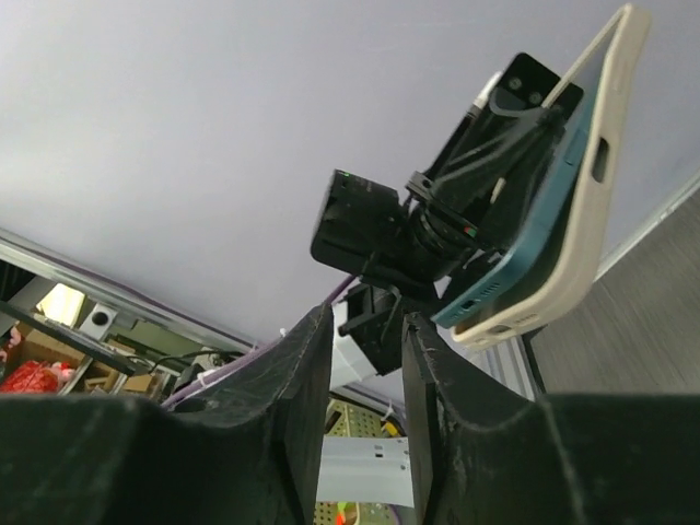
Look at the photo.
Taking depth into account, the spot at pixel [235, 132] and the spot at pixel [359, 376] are 0.38m apart.
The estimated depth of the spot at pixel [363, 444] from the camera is 0.48m.
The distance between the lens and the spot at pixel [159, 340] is 0.83m.
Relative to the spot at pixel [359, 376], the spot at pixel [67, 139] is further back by 0.25m.
